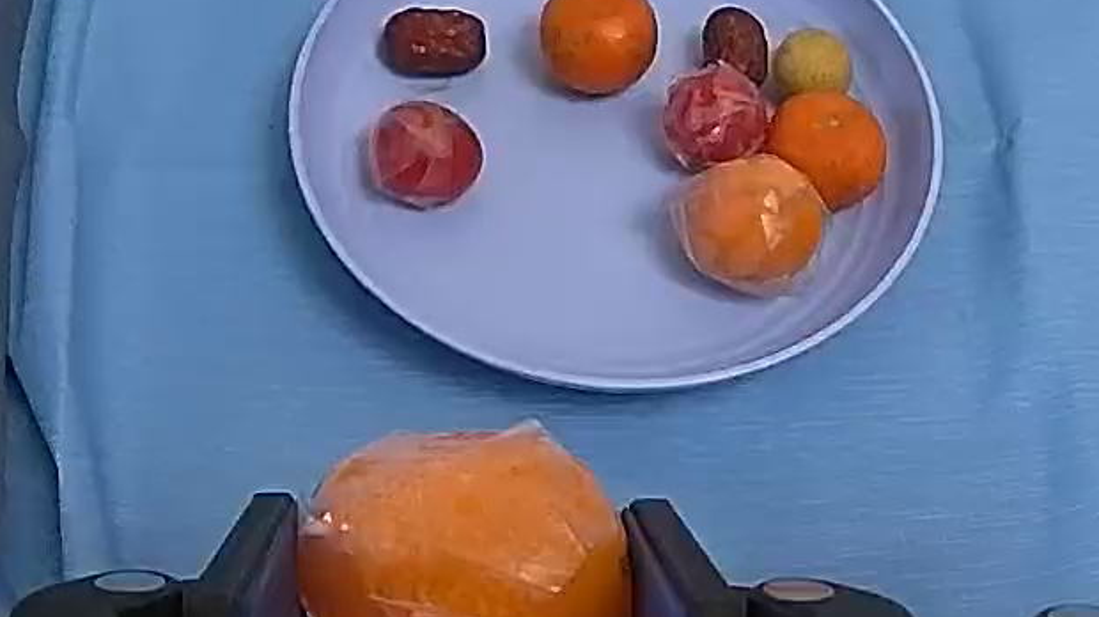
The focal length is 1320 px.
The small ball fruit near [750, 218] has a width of 4cm.
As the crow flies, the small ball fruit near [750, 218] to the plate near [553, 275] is 6cm.
